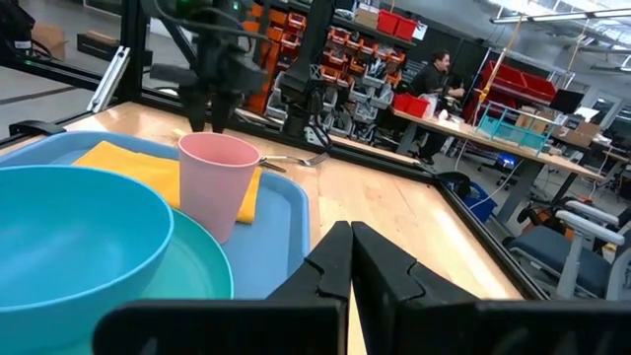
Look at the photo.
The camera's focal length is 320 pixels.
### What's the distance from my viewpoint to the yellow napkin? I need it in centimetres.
Roughly 43.6 cm.

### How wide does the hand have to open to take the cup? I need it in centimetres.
roughly 6.5 cm

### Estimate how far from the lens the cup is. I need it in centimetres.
Roughly 29.7 cm from the viewpoint.

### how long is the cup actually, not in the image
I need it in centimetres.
My estimate is 9.6 cm.

